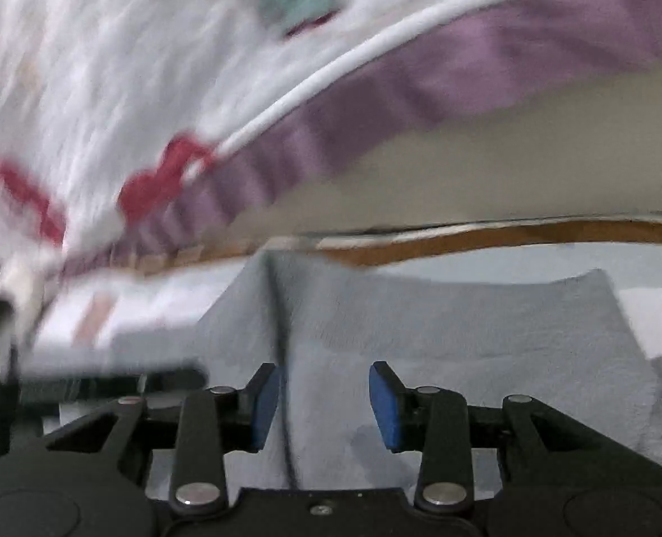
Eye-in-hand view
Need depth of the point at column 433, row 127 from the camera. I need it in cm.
20.7 cm.
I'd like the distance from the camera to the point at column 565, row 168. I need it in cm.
19.5 cm.
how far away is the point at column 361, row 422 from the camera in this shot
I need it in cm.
19.5 cm.
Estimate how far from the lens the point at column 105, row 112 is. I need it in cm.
28.1 cm.
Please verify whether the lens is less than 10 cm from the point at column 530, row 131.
No.
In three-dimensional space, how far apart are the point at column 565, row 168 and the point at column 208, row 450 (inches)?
8.5 in.
